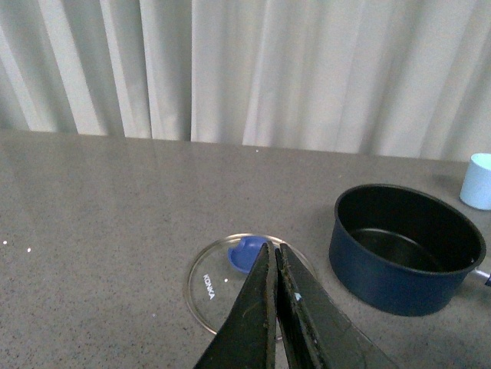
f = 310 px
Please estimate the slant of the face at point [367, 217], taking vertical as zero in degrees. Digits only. 2
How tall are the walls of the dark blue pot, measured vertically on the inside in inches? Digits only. 3
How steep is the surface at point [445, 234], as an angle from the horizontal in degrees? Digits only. 90
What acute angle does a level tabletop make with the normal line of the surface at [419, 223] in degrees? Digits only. 1
